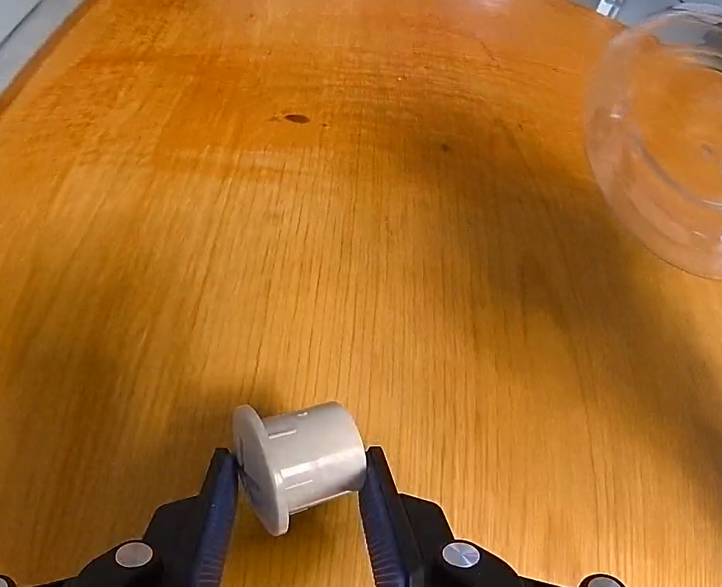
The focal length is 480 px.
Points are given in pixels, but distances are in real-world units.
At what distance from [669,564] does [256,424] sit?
0.570 ft

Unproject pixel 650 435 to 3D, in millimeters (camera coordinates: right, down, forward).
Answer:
(125, 53, 171)

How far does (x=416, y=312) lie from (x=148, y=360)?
0.10m

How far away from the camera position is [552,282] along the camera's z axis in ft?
0.66

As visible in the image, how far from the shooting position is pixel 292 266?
0.18 metres

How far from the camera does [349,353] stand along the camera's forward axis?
166mm

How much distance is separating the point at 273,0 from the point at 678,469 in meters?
0.37

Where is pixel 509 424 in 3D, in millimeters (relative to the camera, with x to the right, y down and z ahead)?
(54, 45, 162)

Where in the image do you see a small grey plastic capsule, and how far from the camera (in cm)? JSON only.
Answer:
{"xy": [298, 466], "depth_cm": 10.1}

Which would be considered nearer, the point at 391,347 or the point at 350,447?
the point at 350,447

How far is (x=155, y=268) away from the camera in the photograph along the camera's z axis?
170 millimetres

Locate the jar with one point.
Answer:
(695, 151)

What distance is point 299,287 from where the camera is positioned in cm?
17.6

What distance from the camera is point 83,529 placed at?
0.387ft

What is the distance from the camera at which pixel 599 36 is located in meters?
0.38

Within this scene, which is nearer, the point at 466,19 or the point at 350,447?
the point at 350,447

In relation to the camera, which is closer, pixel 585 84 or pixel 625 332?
pixel 625 332

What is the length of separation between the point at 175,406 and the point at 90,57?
0.24 metres

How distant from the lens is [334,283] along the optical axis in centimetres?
17.9
